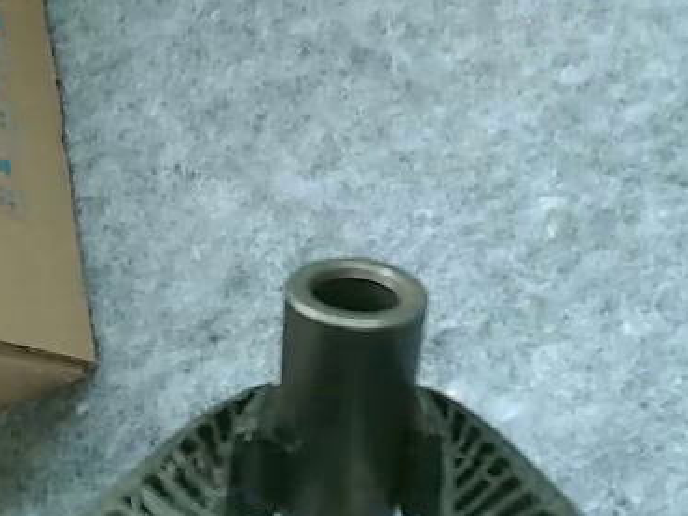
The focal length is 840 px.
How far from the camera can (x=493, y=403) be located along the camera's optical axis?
0.562 feet

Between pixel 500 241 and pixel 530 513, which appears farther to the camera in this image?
pixel 500 241

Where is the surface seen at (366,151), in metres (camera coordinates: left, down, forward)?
(-0.005, -0.025, 0.198)

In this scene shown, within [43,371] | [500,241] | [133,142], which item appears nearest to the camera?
[500,241]

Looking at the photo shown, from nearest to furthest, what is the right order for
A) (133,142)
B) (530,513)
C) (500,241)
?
(530,513)
(500,241)
(133,142)

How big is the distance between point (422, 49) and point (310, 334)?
0.117 metres

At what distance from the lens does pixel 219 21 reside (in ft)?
0.740

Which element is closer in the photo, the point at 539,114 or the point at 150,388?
the point at 539,114

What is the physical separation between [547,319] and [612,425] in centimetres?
2.5

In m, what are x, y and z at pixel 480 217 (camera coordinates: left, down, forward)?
(-0.030, -0.009, 0.183)

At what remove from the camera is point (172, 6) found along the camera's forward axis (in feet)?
0.766

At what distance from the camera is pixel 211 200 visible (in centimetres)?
21.2

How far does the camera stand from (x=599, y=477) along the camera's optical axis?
160 millimetres

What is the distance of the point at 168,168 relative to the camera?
0.220 m

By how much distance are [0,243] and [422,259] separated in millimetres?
94

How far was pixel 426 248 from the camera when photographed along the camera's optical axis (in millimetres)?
186

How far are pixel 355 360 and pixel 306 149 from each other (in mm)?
112

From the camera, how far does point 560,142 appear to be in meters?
0.180

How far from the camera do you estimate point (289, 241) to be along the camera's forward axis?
20.0cm

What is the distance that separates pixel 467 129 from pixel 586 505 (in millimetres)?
84

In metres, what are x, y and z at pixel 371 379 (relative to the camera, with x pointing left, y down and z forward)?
(-0.003, 0.015, 0.101)

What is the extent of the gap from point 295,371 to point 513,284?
0.083 m

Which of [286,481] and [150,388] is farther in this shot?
[150,388]
